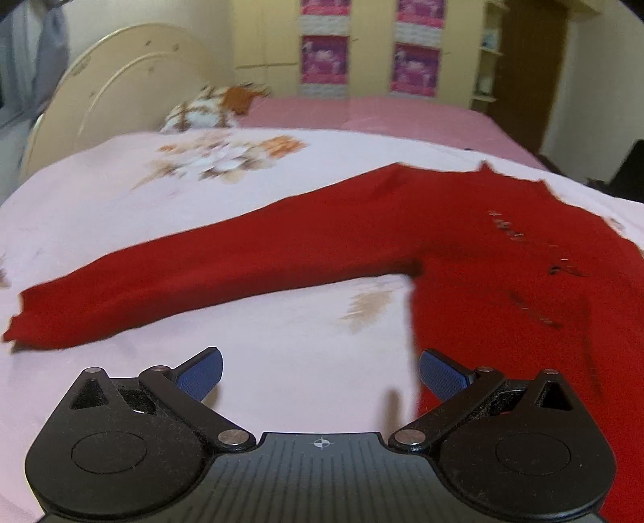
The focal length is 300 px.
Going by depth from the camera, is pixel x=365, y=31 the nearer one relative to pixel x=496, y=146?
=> No
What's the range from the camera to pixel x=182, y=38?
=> 119.2 centimeters
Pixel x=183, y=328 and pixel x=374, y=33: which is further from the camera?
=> Pixel x=374, y=33
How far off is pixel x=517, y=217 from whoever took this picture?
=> 30.8 centimeters
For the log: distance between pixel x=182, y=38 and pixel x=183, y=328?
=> 189.9 centimeters
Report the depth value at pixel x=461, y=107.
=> 212.6 centimeters
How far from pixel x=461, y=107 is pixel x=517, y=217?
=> 251.6 centimeters
